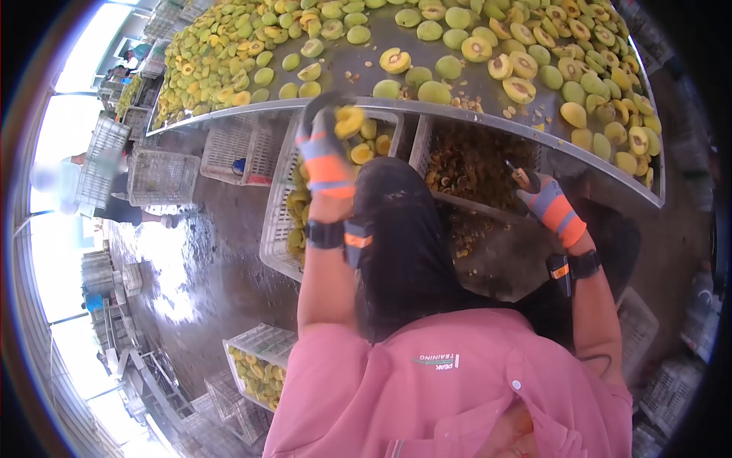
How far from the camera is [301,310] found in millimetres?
340

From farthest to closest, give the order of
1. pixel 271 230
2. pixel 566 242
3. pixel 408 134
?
1. pixel 271 230
2. pixel 408 134
3. pixel 566 242

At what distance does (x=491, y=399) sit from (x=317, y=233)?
27.1 centimetres

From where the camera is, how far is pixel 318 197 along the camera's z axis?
276mm

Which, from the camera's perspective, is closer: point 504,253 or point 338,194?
point 338,194

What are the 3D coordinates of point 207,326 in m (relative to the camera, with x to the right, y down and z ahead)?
(-1.308, 0.665, 1.445)

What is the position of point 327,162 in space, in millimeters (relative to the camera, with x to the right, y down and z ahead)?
(-50, -91, 254)

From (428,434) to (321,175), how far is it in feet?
0.92

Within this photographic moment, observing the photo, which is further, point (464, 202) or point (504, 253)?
point (504, 253)

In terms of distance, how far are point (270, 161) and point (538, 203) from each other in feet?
2.94

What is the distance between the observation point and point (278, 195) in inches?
27.63

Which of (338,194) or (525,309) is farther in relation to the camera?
(525,309)

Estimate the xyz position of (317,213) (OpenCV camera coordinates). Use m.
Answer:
(-0.066, -0.035, 0.280)

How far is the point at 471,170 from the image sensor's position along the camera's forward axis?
24.98 inches

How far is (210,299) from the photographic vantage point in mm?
1360

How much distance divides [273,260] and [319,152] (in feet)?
1.88

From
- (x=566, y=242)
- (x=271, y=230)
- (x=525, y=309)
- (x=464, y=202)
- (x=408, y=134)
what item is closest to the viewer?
(x=566, y=242)

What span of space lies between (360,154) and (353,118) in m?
0.35

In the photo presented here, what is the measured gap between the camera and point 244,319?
125.4 centimetres

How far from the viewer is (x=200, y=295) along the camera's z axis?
1395 mm

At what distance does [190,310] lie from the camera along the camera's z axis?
4.906 ft

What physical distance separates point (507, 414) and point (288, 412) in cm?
20.3

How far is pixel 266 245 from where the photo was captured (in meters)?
0.73
